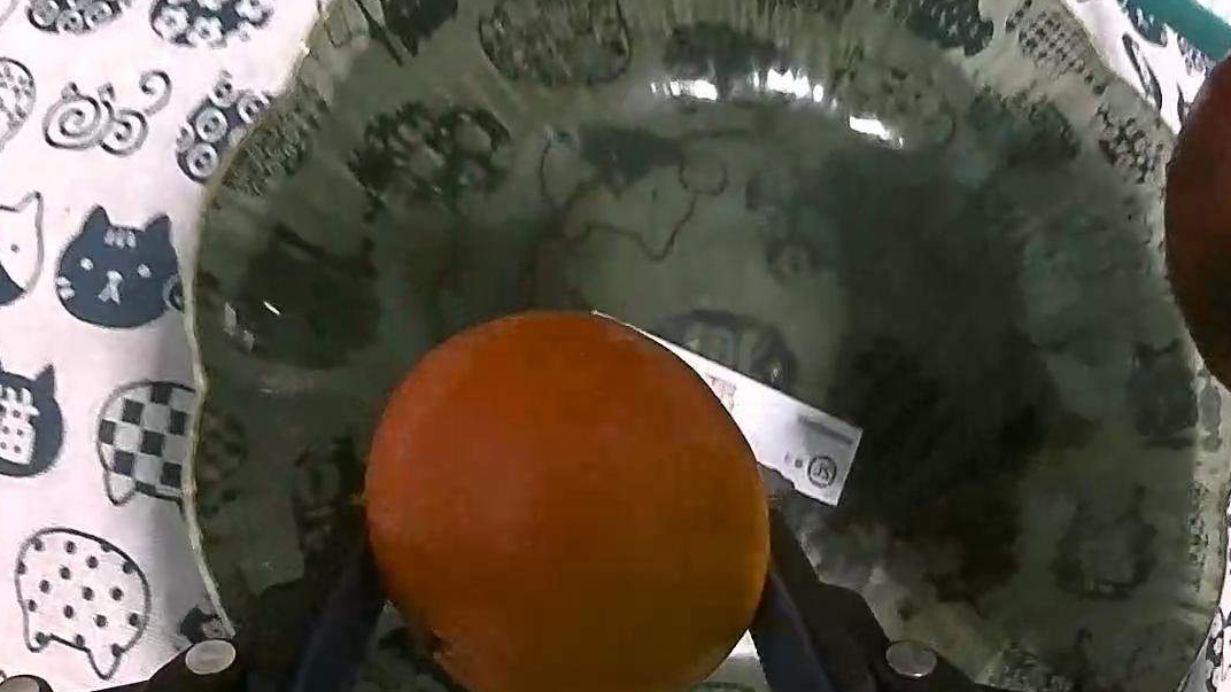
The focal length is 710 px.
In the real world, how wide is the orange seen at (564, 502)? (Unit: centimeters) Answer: Looks like 5.3cm.
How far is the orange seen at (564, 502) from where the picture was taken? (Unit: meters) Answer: 0.085m or so.
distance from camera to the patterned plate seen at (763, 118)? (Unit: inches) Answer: Close to 7.5in.
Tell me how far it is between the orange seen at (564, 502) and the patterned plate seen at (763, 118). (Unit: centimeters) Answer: Close to 14.6cm.
